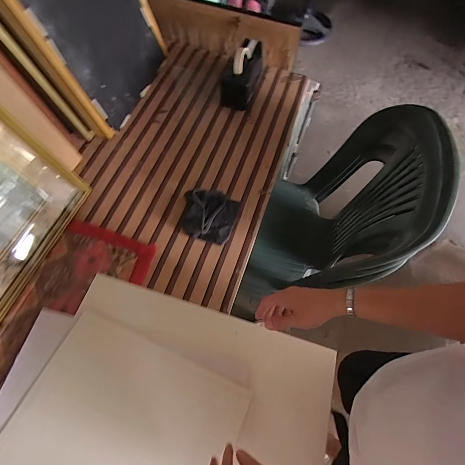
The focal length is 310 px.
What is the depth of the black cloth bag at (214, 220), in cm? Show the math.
Edges: (184, 195), (239, 211)
True size: about 13.6 cm
Apparent size = sqrt((239 - 184)^2 + (211 - 195)^2) = 57 px
Depth = focal length * true size / apparent size = 310 * 13.6 / 57 = 74.0 cm
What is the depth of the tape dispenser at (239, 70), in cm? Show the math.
Edges: (254, 40), (229, 107)
True size: about 20.3 cm
Apparent size = sqrt((254 - 229)^2 + (107 - 40)^2) = 72 px
Depth = focal length * true size / apparent size = 310 * 20.3 / 72 = 87.4 cm
